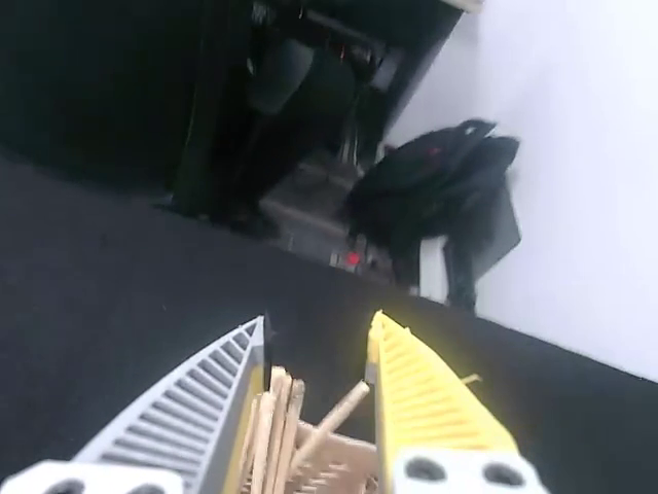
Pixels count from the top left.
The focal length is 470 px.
* **point (334, 375) depth estimate:** 421 mm
* **distance from camera to point (188, 396):** 91 mm
* **point (568, 119) depth estimate:** 855 mm
* **depth order point (623, 200) vs point (561, 76) - farther:** point (561, 76)
* **point (408, 317) distance to camera:** 489 mm
* **depth to point (158, 392):** 90 mm
* **Euclidean distance point (561, 76) to point (623, 200):** 302 mm
